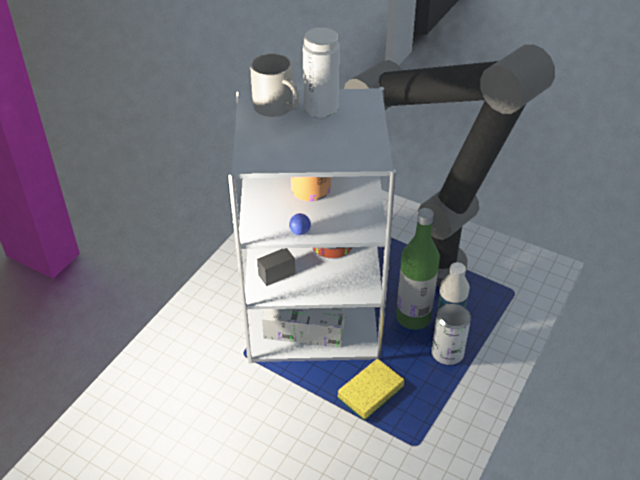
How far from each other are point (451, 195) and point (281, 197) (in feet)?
1.190

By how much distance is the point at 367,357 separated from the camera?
5.596ft

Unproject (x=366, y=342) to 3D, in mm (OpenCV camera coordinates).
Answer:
(97, 215, 1730)

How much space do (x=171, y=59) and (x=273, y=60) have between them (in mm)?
2838

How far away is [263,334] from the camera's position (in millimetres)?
1726

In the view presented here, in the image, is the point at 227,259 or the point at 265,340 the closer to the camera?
the point at 265,340

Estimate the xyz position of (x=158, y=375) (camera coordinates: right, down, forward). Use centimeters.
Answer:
(-32.9, 27.6, 168.3)

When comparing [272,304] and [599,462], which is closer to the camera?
[272,304]

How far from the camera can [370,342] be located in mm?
1730

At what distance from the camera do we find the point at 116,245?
3.204 meters

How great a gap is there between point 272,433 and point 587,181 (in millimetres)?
2331

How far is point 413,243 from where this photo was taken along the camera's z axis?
1.630 metres

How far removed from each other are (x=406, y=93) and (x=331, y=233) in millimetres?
321

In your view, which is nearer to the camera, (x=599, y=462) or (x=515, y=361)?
(x=515, y=361)

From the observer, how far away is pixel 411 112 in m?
3.833

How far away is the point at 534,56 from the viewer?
4.685ft

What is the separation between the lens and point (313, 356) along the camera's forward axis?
1704mm
